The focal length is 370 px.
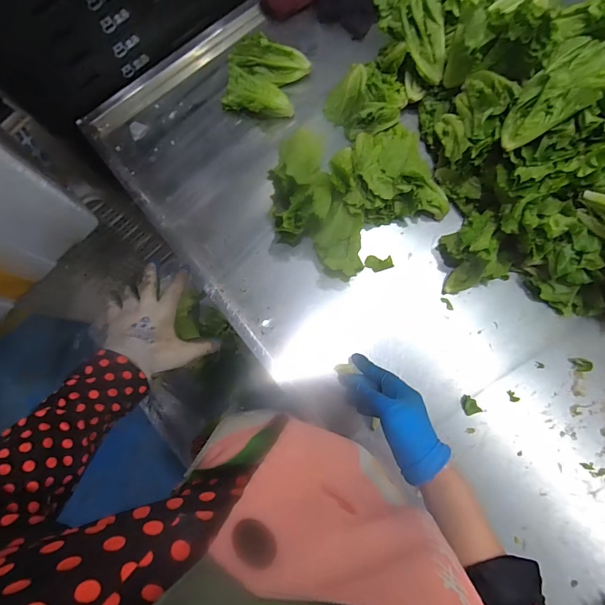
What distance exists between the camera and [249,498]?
0.682 ft

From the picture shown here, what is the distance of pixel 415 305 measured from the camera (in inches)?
22.77

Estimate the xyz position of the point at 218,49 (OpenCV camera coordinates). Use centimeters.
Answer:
(-15.3, -45.8, 66.2)

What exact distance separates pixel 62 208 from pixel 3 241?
111mm

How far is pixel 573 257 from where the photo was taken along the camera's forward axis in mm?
498

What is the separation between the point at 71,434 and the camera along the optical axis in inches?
14.33

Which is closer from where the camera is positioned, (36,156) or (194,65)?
(194,65)

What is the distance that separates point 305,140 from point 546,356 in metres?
0.499

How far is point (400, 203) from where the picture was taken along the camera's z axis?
56.9cm

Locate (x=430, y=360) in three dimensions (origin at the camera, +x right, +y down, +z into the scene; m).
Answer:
(0.198, 0.090, 0.563)

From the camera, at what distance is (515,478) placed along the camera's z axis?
0.528 m

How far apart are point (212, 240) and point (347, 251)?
0.230 meters

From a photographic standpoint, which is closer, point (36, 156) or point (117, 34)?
point (117, 34)

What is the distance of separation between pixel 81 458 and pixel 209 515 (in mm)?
242

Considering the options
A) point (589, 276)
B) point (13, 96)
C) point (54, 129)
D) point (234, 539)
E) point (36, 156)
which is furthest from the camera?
point (36, 156)

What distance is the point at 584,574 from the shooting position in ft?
1.685

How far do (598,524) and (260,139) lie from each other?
78.8cm

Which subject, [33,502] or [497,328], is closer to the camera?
[33,502]

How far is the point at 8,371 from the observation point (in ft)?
4.913

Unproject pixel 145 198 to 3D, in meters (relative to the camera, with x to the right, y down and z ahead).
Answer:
(-0.263, -0.175, 0.611)

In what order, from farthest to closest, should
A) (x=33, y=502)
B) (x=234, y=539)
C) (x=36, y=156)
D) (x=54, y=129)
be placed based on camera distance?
1. (x=36, y=156)
2. (x=54, y=129)
3. (x=33, y=502)
4. (x=234, y=539)

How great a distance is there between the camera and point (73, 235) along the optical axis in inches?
29.69

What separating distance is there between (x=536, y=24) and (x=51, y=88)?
2.279ft
